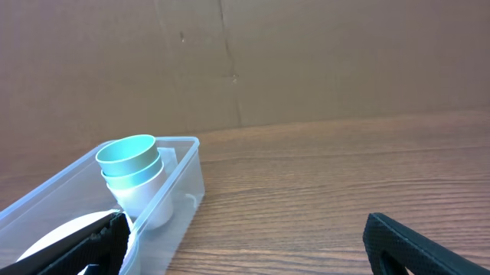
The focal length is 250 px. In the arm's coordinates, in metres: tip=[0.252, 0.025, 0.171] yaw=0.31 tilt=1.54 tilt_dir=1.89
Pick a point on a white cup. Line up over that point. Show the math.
White cup: at (133, 197)
Where the gripper would land: below the image
Error right in the image ≈ -0.161 m
Error up in the image ≈ 0.177 m
Image right, in the arm's axes = (cos(yaw), sin(yaw)) = (cos(0.31), sin(0.31)) = (0.952, 0.305)
Image up, in the arm's axes = (-sin(yaw), cos(yaw)) = (-0.305, 0.952)
Move = error right · image right + error up · image up = -0.161 · (0.952, 0.305) + 0.177 · (-0.305, 0.952) = (-0.207, 0.119) m
Target = tip + move = (0.252, 0.025) + (-0.207, 0.119) = (0.045, 0.144) m
Length of the move = √((-0.207)² + 0.119²) = 0.239 m
Already lined up (within 0.02 m)? 0.239 ≥ 0.02, so no
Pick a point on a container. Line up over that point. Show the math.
Container: at (73, 195)
Where the gripper would land: below the image
Error right in the image ≈ -0.271 m
Error up in the image ≈ 0.212 m
Image right, in the arm's axes = (cos(yaw), sin(yaw)) = (cos(0.31), sin(0.31)) = (0.952, 0.305)
Image up, in the arm's axes = (-sin(yaw), cos(yaw)) = (-0.305, 0.952)
Move = error right · image right + error up · image up = -0.271 · (0.952, 0.305) + 0.212 · (-0.305, 0.952) = (-0.323, 0.119) m
Target = tip + move = (0.252, 0.025) + (-0.323, 0.119) = (-0.071, 0.144) m
Length of the move = √((-0.323)² + 0.119²) = 0.344 m
Already lined up (within 0.02 m)? 0.344 ≥ 0.02, so no
